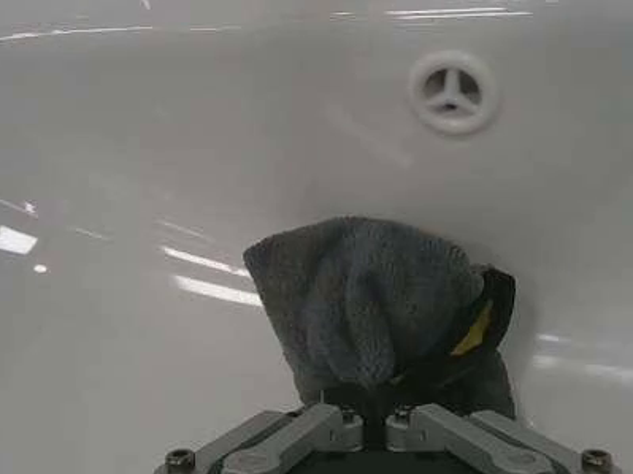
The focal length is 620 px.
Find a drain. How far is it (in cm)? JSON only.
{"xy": [454, 91], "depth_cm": 18.9}
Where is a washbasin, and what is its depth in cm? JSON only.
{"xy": [73, 132], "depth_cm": 25.6}
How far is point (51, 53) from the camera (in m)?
0.240
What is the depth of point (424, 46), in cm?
18.6
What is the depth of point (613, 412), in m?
0.205
